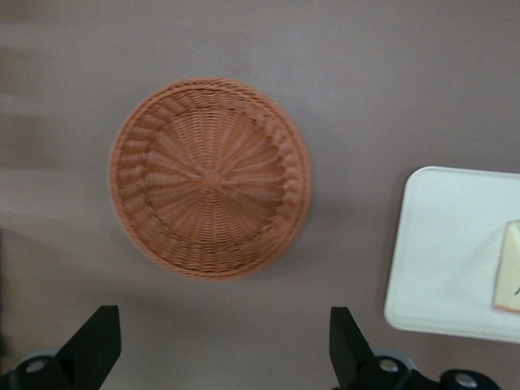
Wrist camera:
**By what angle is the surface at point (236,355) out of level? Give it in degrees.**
Approximately 0 deg.

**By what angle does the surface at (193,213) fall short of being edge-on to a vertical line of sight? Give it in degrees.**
Approximately 88 deg.

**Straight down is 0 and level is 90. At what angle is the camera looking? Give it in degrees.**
Approximately 11 deg.

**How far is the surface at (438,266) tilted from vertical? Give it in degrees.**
Approximately 90 deg.

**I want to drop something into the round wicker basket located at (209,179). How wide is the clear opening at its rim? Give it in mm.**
Approximately 276 millimeters.

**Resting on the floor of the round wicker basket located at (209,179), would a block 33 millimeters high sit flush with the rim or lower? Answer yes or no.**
Yes.

